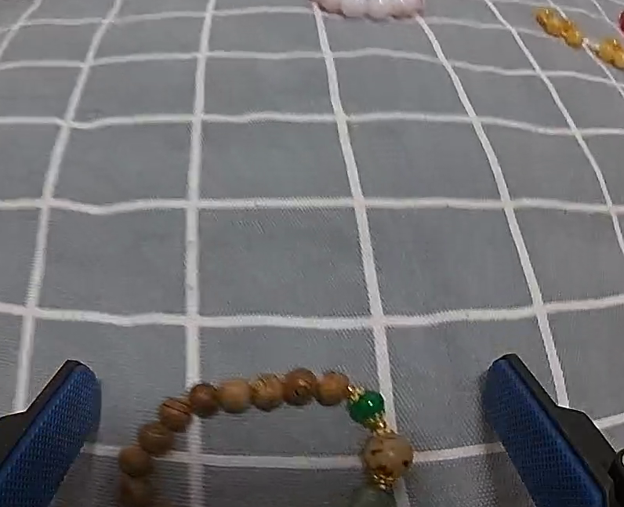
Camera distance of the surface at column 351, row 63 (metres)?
0.180 metres

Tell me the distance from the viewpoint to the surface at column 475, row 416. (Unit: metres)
0.115 metres

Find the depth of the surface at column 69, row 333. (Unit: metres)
0.120 metres

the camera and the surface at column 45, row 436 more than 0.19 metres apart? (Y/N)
N

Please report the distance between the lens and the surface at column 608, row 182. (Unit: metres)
0.162 metres

